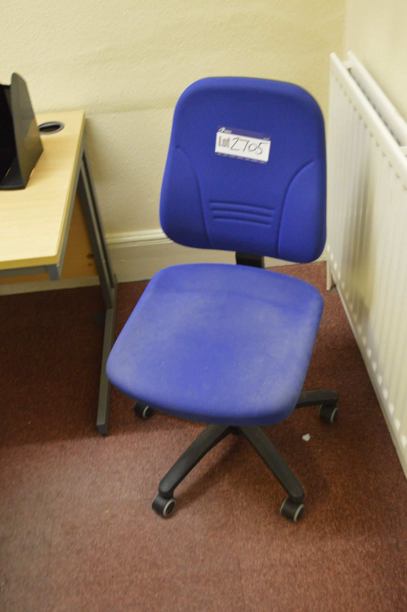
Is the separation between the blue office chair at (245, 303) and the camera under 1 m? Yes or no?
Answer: no
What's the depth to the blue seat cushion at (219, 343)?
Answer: Close to 1.736 m.
